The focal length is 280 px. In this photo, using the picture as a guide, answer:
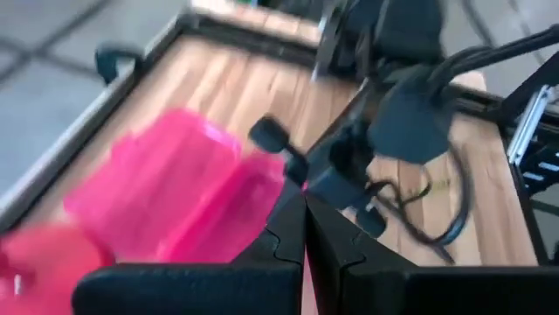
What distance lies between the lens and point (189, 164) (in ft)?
1.44

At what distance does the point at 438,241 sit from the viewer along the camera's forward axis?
428 mm

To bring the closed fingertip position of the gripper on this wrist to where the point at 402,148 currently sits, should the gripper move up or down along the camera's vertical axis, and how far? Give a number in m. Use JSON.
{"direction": "up", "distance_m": 0.028}

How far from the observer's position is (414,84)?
212mm

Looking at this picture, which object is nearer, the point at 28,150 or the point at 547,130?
the point at 547,130

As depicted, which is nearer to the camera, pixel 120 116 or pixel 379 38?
pixel 379 38

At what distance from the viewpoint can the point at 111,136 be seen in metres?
0.44

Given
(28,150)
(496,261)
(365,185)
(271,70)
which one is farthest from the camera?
(28,150)

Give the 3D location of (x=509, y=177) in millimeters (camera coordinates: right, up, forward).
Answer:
(430, -33, 527)

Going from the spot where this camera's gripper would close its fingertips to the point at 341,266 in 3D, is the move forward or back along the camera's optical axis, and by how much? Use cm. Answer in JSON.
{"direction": "back", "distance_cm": 4.7}

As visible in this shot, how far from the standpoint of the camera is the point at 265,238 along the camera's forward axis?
6.9cm

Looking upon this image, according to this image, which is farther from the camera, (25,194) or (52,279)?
(25,194)

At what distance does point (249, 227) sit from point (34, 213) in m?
0.28

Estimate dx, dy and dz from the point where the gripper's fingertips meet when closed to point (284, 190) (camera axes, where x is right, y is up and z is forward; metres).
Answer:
(-0.007, -0.016, 0.220)

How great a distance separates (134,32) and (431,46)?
2084 mm

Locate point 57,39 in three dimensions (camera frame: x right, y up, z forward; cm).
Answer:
(-136.9, 73.2, 170.9)

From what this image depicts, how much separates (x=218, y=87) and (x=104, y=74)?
0.21 metres

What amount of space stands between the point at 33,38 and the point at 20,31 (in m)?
0.11

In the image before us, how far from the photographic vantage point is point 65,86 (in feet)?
4.96

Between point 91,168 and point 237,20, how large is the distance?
0.45 meters

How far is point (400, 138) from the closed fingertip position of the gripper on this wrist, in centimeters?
14.5

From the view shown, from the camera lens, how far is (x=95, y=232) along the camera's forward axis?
1.141 ft

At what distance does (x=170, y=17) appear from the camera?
6.649 ft

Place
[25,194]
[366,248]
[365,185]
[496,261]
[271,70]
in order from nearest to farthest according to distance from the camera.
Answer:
[366,248]
[365,185]
[25,194]
[496,261]
[271,70]

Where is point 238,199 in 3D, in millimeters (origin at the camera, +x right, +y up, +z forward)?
(-63, -59, 417)

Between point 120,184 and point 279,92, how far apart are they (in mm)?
325

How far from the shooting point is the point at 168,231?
37.0 cm
